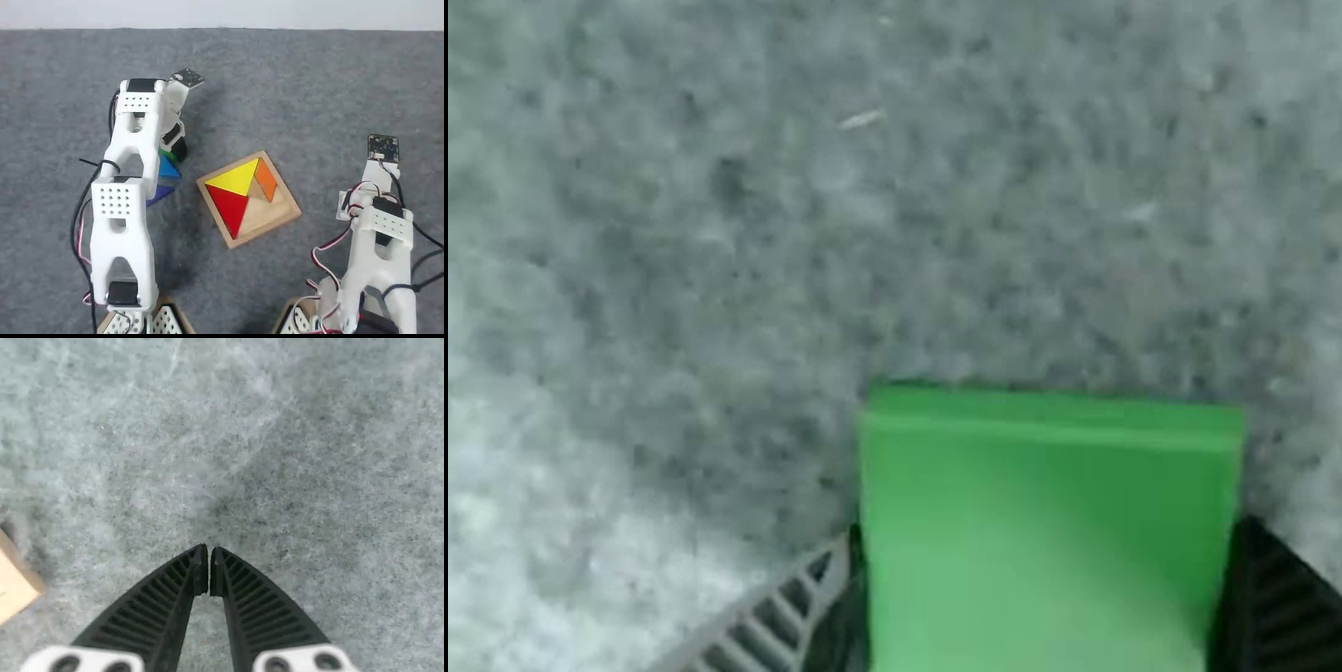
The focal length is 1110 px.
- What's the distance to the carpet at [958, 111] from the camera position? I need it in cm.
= 10.7
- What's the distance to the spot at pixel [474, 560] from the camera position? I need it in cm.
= 13.1
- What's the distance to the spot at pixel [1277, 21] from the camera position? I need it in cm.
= 10.2
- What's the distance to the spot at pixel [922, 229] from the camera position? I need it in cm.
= 11.2
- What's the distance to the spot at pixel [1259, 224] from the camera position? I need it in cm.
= 10.9
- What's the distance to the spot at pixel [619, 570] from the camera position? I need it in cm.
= 13.1
